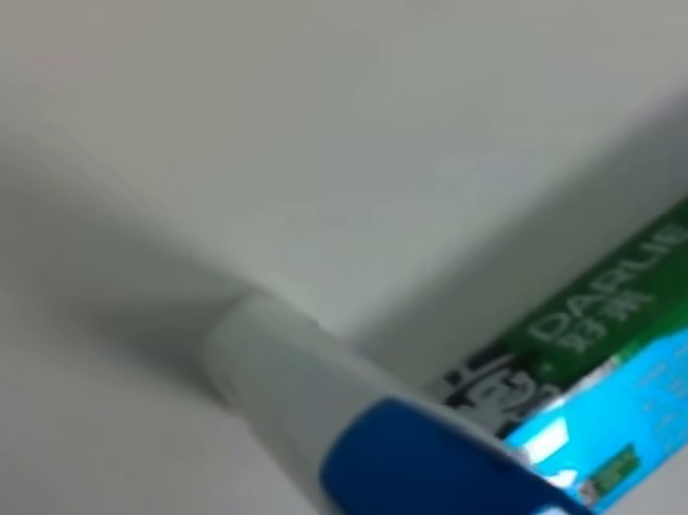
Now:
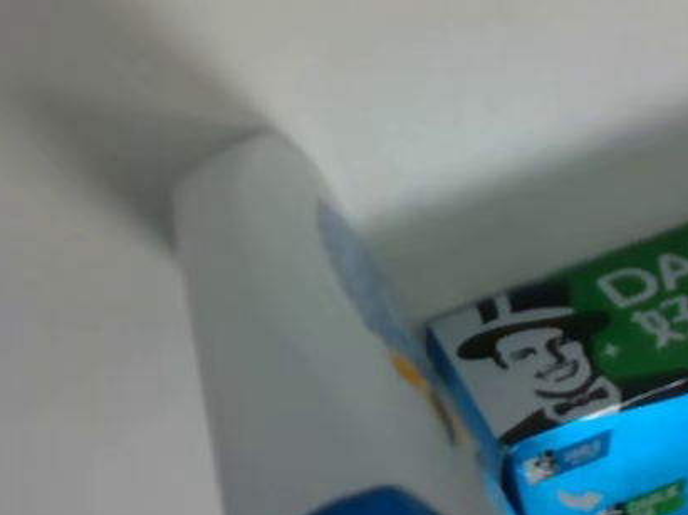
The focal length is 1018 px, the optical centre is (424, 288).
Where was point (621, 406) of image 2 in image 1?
[563, 398]
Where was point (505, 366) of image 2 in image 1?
[476, 405]
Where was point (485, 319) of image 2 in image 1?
[454, 383]
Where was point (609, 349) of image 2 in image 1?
[546, 367]
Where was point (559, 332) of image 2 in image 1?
[508, 370]
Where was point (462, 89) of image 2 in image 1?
[382, 222]
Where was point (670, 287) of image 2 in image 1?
[578, 315]
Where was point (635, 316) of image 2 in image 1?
[558, 341]
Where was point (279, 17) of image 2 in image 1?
[242, 208]
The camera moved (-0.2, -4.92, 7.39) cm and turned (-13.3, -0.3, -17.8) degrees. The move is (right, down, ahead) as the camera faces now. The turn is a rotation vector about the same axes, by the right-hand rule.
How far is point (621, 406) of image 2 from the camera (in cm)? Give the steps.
Same point in image 1: (563, 398)
Lens distortion: small
Without the rotation = (563, 398) rotated by (13.3, 0.3, 17.8) degrees = (564, 203)
Disparity in y = 203 - 406 = -203 px
Pixels from centre = 203 - 288 = -85 px
Depth = (focal length · move down - pixels from centre · move ahead) / disparity = (1018 · (-4.92) - (-85) · 7.39) / (-203) = (-5008.56 - (-628.15)) / (-203) = -4380.41 / (-203) = 21.6 cm
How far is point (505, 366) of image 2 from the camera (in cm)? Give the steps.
Same point in image 1: (476, 405)
Lens distortion: small
Without the rotation = (476, 405) rotated by (13.3, 0.3, 17.8) degrees = (480, 183)
Disparity in y = 183 - 366 = -183 px
Pixels from centre = 183 - 288 = -105 px
Depth = (focal length · move down - pixels from centre · move ahead) / disparity = (1018 · (-4.92) - (-105) · 7.39) / (-183) = (-5008.56 - (-775.95)) / (-183) = -4232.61 / (-183) = 23.1 cm
